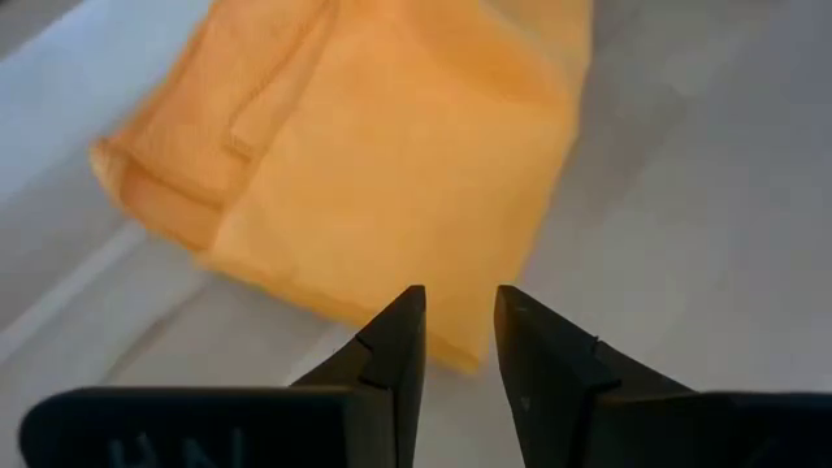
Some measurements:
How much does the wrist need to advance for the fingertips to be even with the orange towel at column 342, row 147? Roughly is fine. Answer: About 0.07 m.
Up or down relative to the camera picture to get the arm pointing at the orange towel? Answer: Up, in its own frame.
